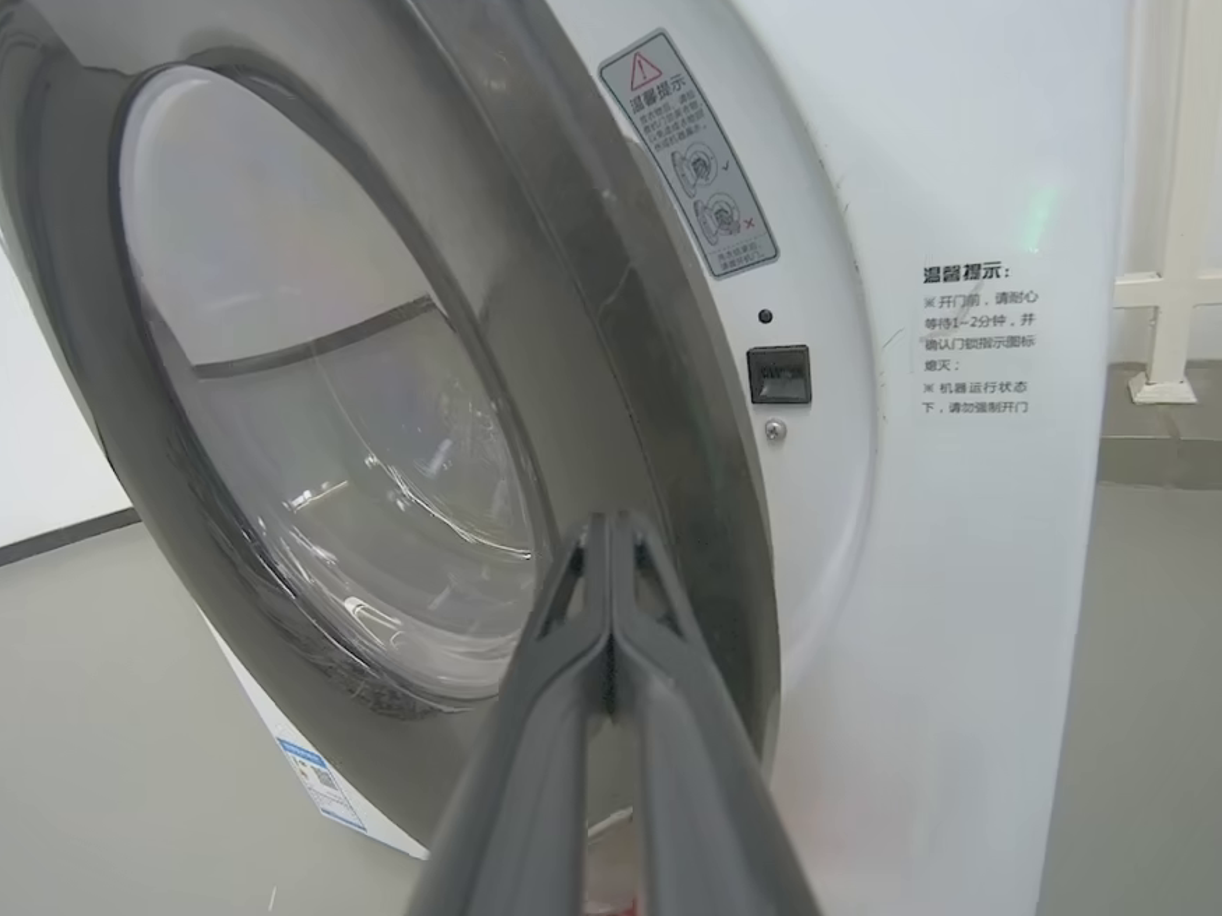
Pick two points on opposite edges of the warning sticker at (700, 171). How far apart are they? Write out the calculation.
Actual span ≈ 8.7 cm
Endpoints: (630, 47), (754, 266)
Span in the image = √((754 - 630)² + (266 - 47)²) = 252 px
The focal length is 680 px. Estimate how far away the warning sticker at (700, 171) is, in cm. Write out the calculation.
Depth = focal length · actual span / span in the image = 680 · 8.7 / 252 = 23.5 cm
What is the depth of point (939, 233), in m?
0.197
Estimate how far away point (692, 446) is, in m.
0.142
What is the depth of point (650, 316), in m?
0.133
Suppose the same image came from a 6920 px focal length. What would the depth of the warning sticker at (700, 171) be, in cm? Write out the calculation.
Depth = focal length · actual span / span in the image = 6920 · 8.7 / 252 = 238.9 cm
